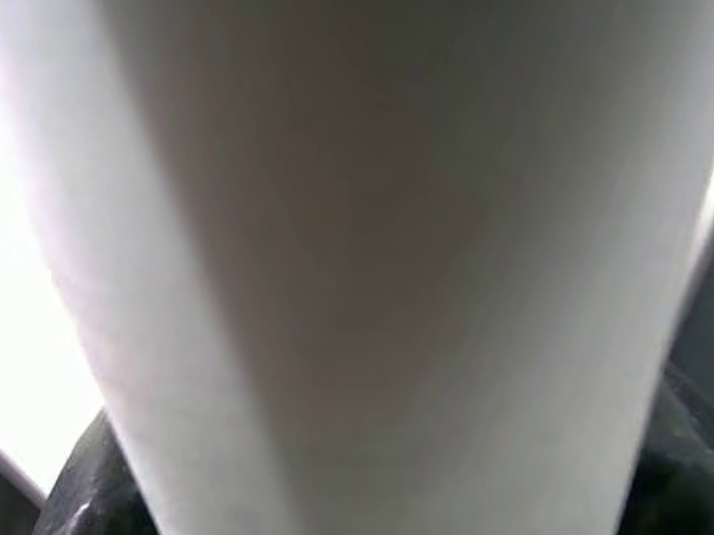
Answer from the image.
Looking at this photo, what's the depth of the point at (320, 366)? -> 4.9 centimetres.
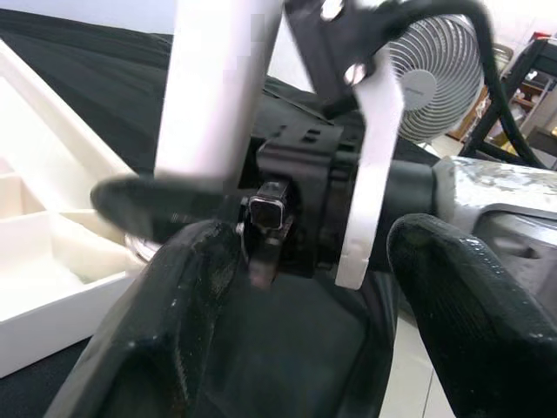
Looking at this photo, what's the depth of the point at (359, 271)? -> 11.3 centimetres.
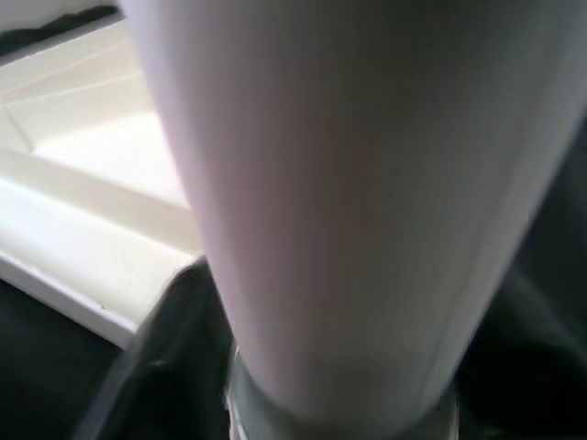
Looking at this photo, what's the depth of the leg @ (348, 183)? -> 4.6 centimetres.
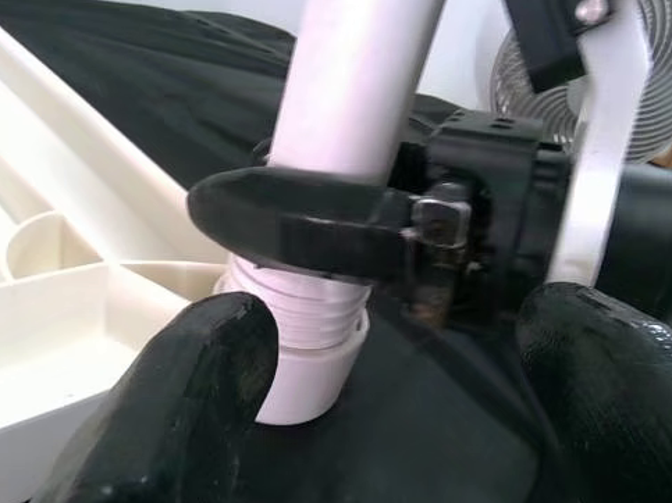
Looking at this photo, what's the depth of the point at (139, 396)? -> 6.4 centimetres.
